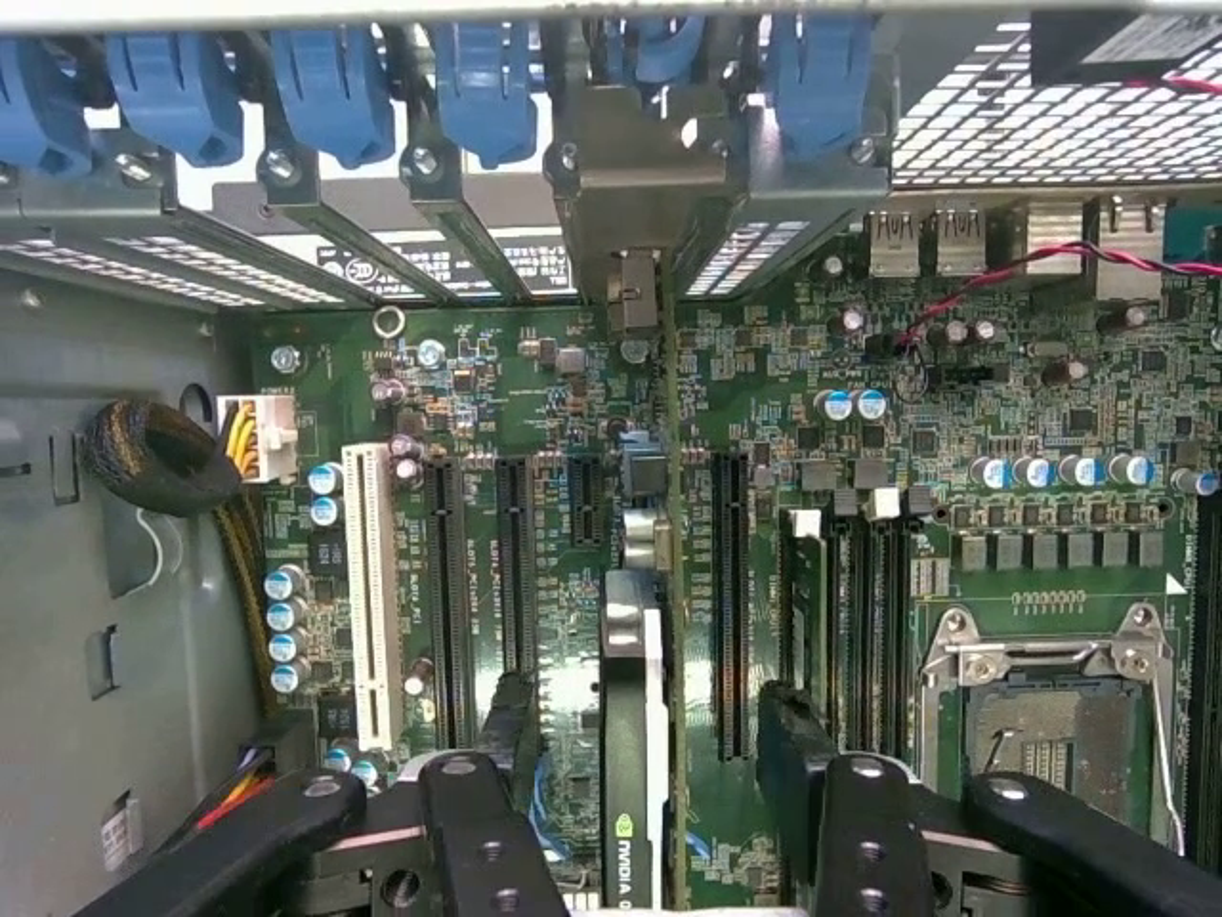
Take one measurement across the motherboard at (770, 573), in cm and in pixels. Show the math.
Real span ≈ 26.7 cm
Edge pixels: (290, 611), (1198, 540)
Span in pixels = √((1198 − 290)² + (611 − 540)²) = 911 px
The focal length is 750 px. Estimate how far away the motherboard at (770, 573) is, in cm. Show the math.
Depth = focal length × real span / span in pixels = 750 × 26.7 / 911 = 22.0 cm
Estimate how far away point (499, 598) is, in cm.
22.0
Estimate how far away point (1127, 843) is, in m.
0.08
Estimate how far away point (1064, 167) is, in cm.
16.3
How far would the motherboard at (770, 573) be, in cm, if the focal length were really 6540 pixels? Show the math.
Depth = focal length × real span / span in pixels = 6540 × 26.7 / 911 = 191.7 cm
